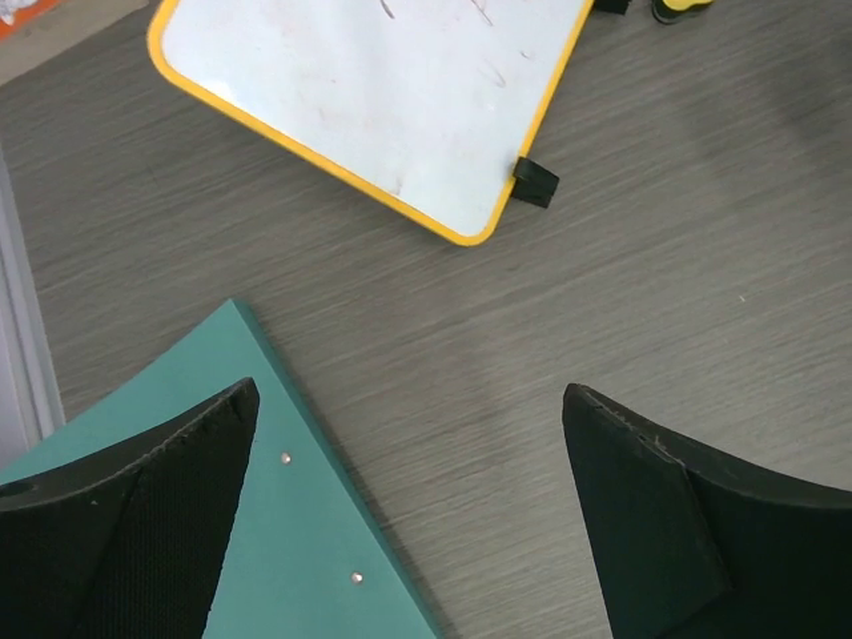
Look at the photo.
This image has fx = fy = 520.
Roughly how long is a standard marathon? About 42 kilometres
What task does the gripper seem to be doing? Moving above a table, holding nothing visible
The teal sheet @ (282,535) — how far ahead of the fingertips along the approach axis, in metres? 0.027 meters
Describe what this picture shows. Two dark gripper fingers hover over a grey wood-grain surface with a flat teal object at the lower left and a yellow-edged white board at the top.
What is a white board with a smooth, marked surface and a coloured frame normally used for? It is normally used for writing or drawing on with markers that can be wiped off.
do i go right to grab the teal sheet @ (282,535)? no
